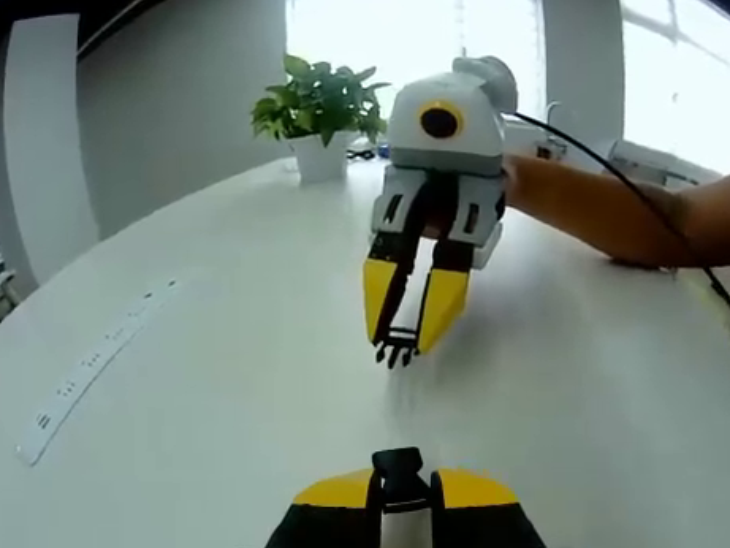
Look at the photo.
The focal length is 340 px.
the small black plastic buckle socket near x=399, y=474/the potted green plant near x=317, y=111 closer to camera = the small black plastic buckle socket
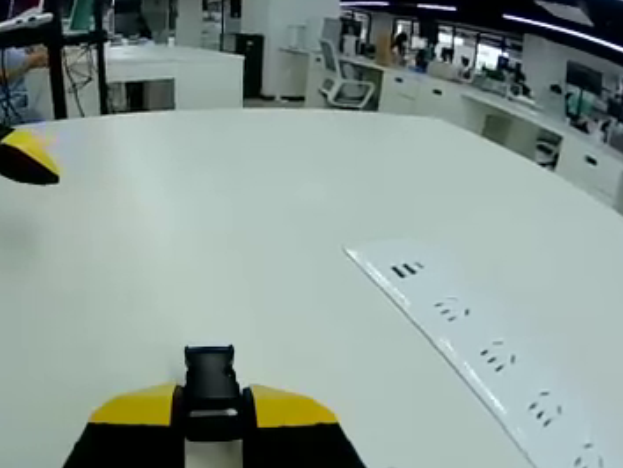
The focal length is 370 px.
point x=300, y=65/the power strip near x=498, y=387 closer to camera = the power strip near x=498, y=387
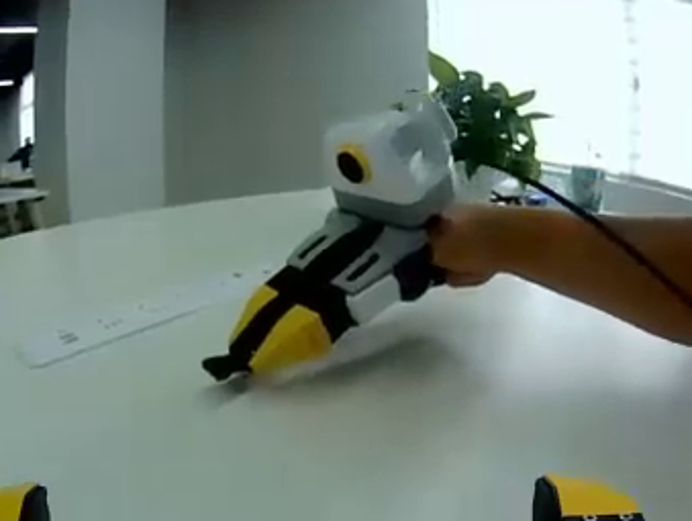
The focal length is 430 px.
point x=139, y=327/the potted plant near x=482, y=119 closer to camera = point x=139, y=327
